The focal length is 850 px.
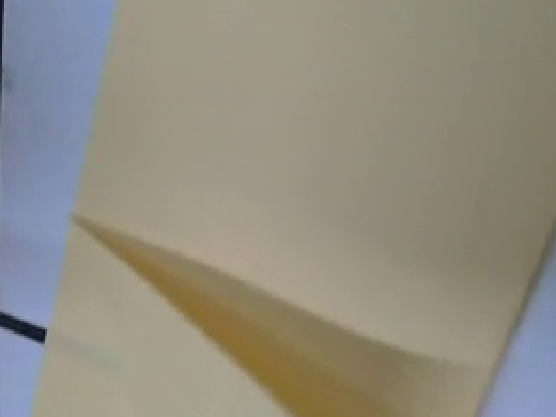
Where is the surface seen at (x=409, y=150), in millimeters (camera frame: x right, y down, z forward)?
(20, -9, 130)

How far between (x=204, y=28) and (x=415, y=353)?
6.8cm

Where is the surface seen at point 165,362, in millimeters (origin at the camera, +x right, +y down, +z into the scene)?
(-22, 30, 164)

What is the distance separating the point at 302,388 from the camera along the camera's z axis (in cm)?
14.4

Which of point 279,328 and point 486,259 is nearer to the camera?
point 486,259

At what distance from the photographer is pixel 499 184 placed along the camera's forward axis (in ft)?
0.40

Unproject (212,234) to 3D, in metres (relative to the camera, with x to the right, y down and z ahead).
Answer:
(-0.012, 0.005, 0.154)

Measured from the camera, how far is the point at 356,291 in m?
0.14

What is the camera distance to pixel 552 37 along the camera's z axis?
116mm

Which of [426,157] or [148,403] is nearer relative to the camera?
[426,157]

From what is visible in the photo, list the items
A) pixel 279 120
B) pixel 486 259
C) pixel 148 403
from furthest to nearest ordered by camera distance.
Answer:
pixel 148 403 > pixel 279 120 > pixel 486 259

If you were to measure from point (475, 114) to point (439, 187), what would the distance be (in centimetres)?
1.2

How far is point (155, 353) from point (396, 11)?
80 mm

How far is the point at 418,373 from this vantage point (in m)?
0.13

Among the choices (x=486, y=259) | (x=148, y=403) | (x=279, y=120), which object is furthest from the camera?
(x=148, y=403)

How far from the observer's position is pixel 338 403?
0.14 metres

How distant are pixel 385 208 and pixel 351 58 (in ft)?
0.08

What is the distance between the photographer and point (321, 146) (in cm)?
13.9

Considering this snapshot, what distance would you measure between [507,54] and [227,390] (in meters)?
0.08

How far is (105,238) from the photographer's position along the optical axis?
0.563ft

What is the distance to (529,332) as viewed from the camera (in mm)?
120

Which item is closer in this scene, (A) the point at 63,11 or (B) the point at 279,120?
(B) the point at 279,120

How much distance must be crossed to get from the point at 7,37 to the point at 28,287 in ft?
0.18
